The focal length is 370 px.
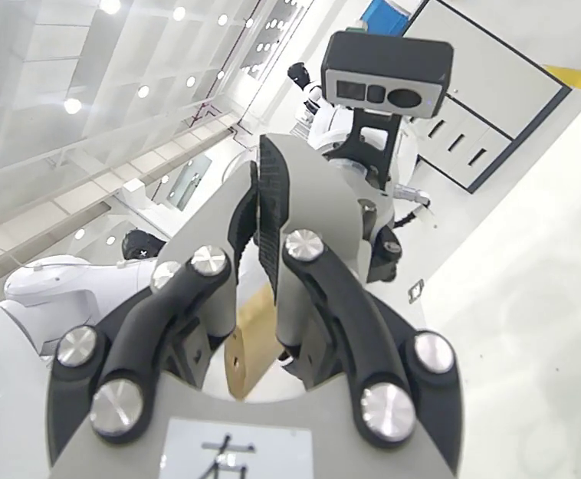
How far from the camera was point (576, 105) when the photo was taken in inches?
71.64

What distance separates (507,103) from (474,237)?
1833 mm

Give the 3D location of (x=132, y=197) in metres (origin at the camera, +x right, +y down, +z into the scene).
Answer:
(-2.372, -0.640, 5.507)

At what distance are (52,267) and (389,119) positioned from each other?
0.543 metres

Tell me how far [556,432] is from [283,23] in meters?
7.236

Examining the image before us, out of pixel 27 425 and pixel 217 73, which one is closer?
pixel 27 425

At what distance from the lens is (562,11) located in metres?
2.430

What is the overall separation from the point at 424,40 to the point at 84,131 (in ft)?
17.756

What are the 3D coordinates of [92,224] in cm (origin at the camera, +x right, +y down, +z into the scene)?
(-292.5, -20.0, 532.4)

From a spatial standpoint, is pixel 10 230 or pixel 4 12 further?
pixel 10 230

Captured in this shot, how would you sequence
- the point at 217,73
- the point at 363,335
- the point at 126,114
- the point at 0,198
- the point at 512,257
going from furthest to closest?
the point at 217,73, the point at 126,114, the point at 0,198, the point at 512,257, the point at 363,335

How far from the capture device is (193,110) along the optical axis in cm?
667.7

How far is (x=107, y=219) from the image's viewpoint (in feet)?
17.865

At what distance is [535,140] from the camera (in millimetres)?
2023

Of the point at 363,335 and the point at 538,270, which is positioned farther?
the point at 538,270

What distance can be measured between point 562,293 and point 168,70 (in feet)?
19.717

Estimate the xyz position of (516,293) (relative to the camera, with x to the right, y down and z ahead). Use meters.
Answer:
(0.266, 0.059, 0.469)

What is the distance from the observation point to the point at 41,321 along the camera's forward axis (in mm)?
521

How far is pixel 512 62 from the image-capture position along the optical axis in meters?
1.891

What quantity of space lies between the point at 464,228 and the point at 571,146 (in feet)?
6.139

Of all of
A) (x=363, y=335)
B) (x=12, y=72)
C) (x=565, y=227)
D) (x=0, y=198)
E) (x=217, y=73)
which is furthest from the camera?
(x=217, y=73)

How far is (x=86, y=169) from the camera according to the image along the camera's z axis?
507.3cm

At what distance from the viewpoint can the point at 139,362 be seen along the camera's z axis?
6.6 cm
